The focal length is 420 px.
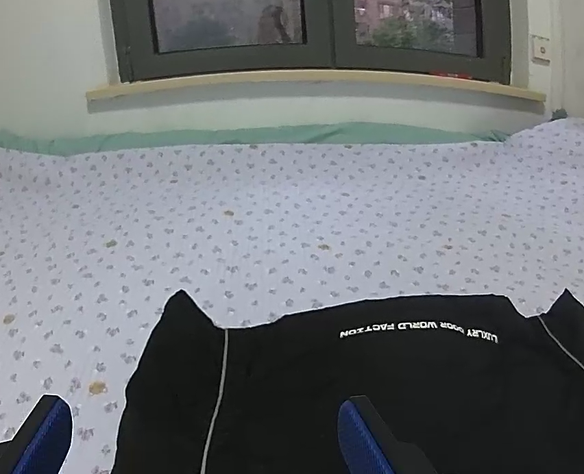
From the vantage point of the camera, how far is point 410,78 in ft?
3.778

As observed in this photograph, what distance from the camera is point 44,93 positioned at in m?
1.095

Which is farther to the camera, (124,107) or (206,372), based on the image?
(124,107)

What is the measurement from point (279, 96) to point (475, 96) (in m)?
0.616

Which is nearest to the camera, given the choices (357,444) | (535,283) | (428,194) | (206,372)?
(357,444)

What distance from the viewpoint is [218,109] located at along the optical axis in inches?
46.27

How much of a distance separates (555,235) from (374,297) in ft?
1.581

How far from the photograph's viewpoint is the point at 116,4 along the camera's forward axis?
112.4cm

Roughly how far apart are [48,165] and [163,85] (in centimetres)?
39.5

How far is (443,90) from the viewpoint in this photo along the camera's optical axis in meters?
1.185

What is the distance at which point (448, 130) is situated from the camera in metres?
1.229

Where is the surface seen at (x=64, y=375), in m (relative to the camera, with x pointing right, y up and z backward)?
(-0.259, -0.157, -0.414)

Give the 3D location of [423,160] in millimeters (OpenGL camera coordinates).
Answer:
(344, 200, -1048)

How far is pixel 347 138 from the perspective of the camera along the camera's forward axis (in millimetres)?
1164

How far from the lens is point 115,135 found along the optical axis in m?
1.160

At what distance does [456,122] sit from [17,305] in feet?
4.094

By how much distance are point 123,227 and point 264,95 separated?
62.1cm

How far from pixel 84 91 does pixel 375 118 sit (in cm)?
86.9

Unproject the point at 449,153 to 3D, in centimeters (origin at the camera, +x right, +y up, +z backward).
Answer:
(42.9, 22.9, -106.6)

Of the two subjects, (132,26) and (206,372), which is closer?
(206,372)

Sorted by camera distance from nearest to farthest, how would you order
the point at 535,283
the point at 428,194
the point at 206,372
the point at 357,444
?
the point at 357,444 < the point at 206,372 < the point at 535,283 < the point at 428,194

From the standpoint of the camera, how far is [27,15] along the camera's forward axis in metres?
0.985

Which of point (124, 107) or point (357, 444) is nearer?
point (357, 444)
